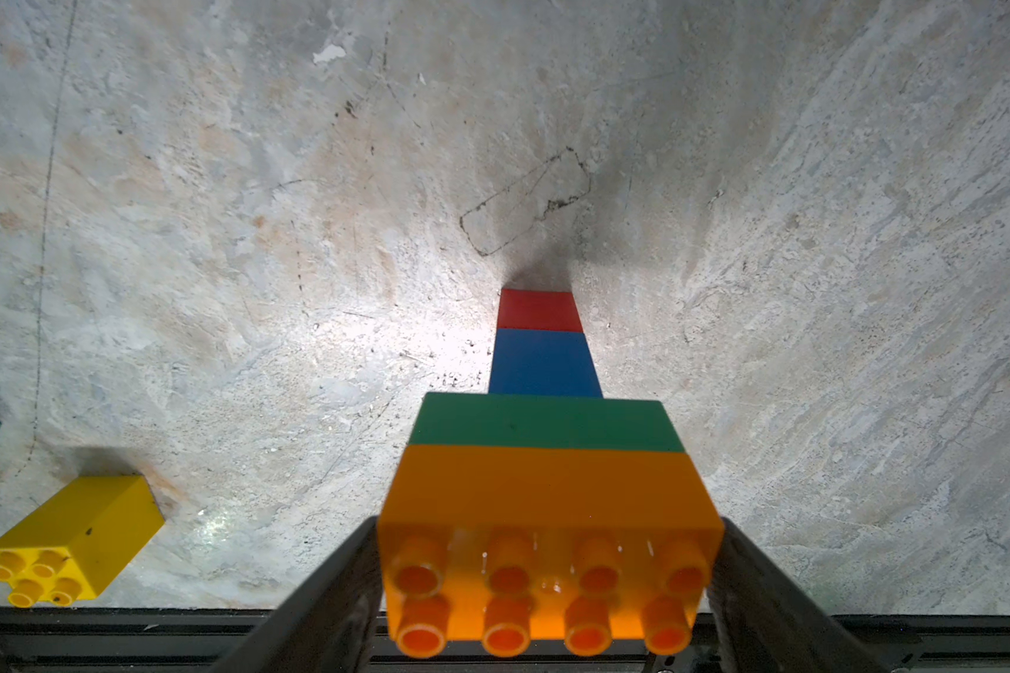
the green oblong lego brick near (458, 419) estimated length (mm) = 61
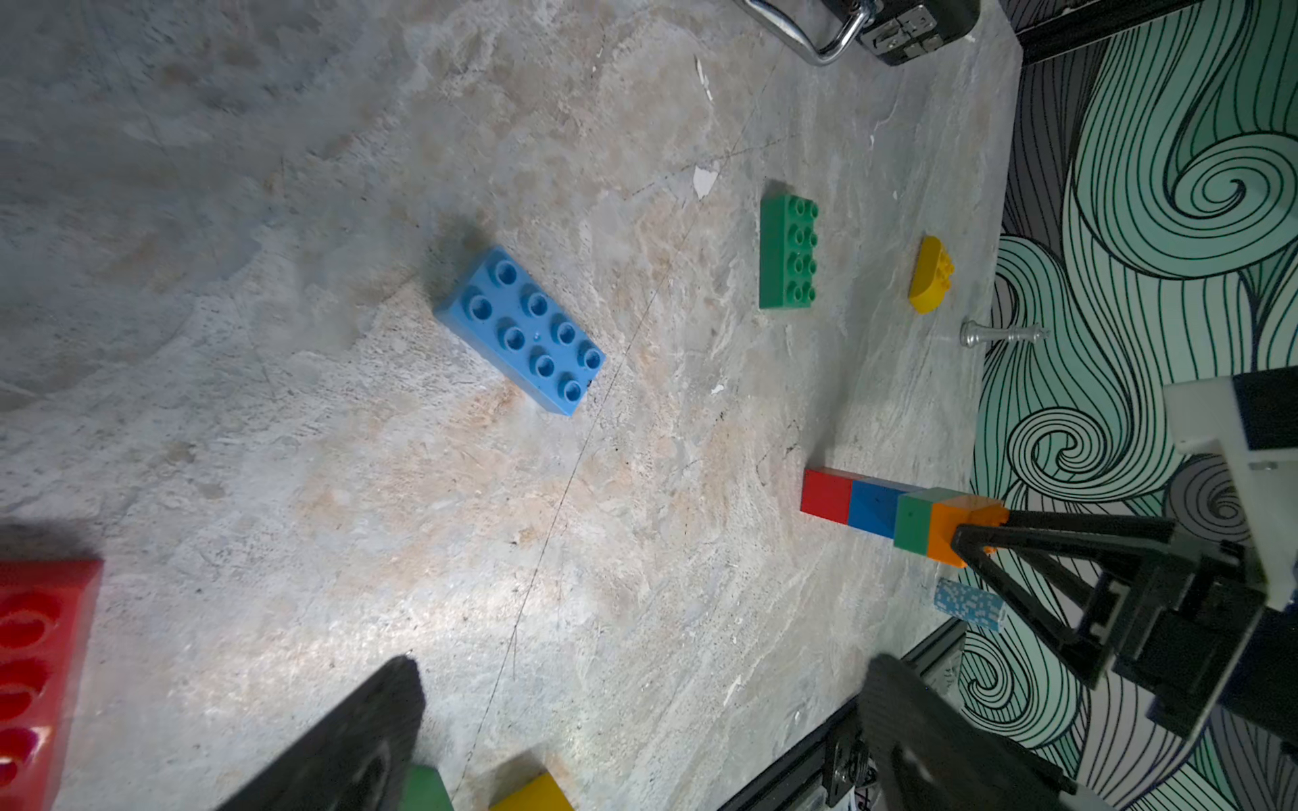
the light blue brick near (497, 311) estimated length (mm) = 63
